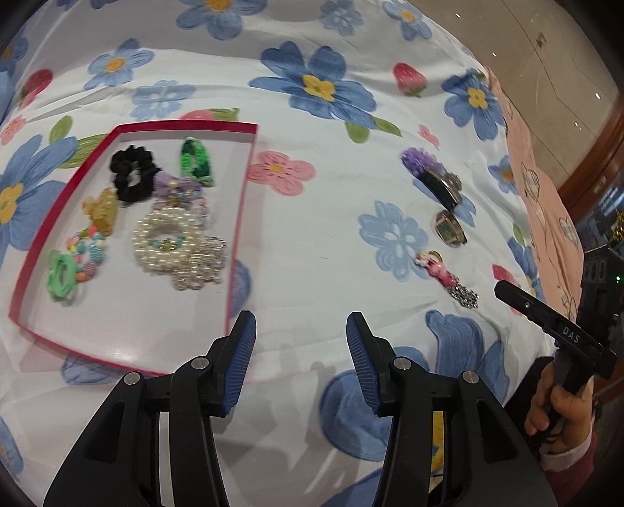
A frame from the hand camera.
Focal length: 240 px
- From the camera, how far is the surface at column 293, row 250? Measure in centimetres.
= 21.5
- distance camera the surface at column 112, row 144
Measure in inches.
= 9.0
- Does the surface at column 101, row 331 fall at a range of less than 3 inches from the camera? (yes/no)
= no
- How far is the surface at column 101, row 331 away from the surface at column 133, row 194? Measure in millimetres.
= 137
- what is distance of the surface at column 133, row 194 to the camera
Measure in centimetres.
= 19.5
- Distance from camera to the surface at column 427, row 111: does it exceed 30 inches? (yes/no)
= no
